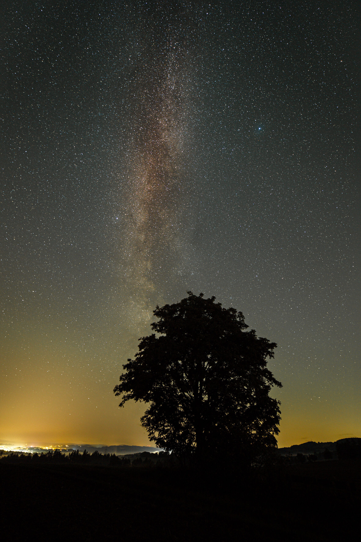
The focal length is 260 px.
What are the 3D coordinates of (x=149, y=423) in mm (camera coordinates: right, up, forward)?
(-1880, -9126, 15711)

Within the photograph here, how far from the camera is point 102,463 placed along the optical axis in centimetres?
5356

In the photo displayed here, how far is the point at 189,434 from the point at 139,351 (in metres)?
6.04

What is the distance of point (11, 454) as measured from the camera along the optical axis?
164 feet

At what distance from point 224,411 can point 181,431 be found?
9.40 feet

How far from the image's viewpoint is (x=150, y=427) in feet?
51.7

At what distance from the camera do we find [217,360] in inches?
648

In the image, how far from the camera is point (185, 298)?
66.6 feet

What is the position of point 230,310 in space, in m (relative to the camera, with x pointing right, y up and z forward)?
(3.68, -2.93, 19.30)

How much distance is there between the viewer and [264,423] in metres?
15.0

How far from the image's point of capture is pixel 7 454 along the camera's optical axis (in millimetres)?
50250

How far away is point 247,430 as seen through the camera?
13930 millimetres

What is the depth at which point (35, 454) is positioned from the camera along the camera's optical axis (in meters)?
56.9

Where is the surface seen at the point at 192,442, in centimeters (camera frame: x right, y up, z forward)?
(71, -995, 1521)

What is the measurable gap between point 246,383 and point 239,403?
1418 mm
